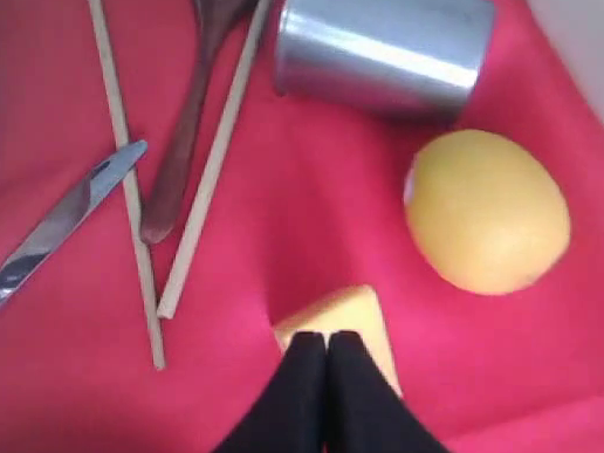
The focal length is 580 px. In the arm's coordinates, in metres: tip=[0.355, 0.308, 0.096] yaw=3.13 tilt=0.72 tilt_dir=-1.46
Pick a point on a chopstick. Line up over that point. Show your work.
Chopstick: at (146, 294)
Going straight down, the gripper lands at: (352, 401)
Error right in the image ≈ -0.088 m
Error up in the image ≈ 0.043 m
Image right, in the arm's axes = (cos(yaw), sin(yaw)) = (cos(3.13), sin(3.13)) = (-1.000, 0.012)
Image up, in the arm's axes = (-sin(yaw), cos(yaw)) = (-0.012, -1.000)
Move = error right × image right + error up × image up = -0.088 × (-1.000, 0.012) + 0.043 × (-0.012, -1.000) = (0.087, -0.044) m
Target = tip + move = (0.355, 0.308) + (0.087, -0.044) = (0.442, 0.264) m
Distance to move = √(0.087² + (-0.044)²) = 0.097 m
Already lined up (within 0.02 m)? 0.097 ≥ 0.02, so no
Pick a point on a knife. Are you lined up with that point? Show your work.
Knife: at (87, 194)
Going straight down, the gripper lands at: (352, 401)
Error right in the image ≈ -0.121 m
Error up in the image ≈ 0.091 m
Image right, in the arm's axes = (cos(yaw), sin(yaw)) = (cos(3.13), sin(3.13)) = (-1.000, 0.012)
Image up, in the arm's axes = (-sin(yaw), cos(yaw)) = (-0.012, -1.000)
Move = error right × image right + error up × image up = -0.121 × (-1.000, 0.012) + 0.091 × (-0.012, -1.000) = (0.120, -0.092) m
Target = tip + move = (0.355, 0.308) + (0.120, -0.092) = (0.475, 0.216) m
Distance to move = √(0.120² + (-0.092)²) = 0.151 m
Lined up (within 0.02 m)? 0.151 ≥ 0.02, so no
